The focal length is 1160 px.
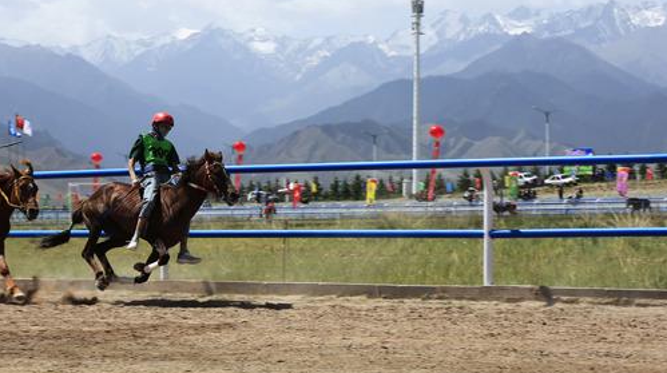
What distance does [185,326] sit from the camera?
1176cm

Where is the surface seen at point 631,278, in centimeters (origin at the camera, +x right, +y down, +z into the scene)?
(361, 112, 1420)

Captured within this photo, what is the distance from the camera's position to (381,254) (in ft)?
51.1

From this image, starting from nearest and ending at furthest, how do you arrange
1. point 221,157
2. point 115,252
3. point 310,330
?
point 310,330 → point 221,157 → point 115,252

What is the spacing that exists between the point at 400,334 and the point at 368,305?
267 centimetres

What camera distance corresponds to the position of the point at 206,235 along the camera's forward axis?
16154mm

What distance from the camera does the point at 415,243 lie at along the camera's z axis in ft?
50.7

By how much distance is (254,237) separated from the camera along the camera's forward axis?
52.4 feet

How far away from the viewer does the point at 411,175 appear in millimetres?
15810

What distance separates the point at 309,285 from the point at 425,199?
6.42ft

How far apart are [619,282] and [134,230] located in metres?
6.09

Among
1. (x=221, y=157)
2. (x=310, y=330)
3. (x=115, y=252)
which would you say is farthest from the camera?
(x=115, y=252)

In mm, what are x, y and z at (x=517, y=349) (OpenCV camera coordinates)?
(1595, 1412, 10110)

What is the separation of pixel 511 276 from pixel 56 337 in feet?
20.2

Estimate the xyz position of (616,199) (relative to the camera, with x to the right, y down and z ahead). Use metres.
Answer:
(3.50, 0.17, 14.48)

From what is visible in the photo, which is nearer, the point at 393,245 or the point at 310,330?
the point at 310,330

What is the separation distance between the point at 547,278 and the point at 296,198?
12.0 feet

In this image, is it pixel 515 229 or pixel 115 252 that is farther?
pixel 115 252

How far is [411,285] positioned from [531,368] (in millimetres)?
5655

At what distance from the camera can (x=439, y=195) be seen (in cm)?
1564

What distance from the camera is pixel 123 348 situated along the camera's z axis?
10173 millimetres

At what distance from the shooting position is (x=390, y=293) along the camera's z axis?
1459 centimetres
